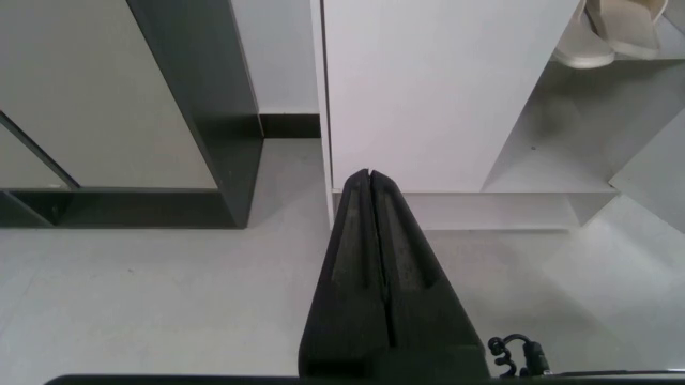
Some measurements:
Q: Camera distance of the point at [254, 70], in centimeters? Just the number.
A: 68.2
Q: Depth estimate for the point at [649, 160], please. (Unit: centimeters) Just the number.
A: 48.3
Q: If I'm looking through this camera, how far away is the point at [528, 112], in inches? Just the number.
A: 25.0
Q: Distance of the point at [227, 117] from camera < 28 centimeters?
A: No.
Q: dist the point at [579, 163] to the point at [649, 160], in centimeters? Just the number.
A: 9.4
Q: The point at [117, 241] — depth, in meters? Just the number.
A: 0.667
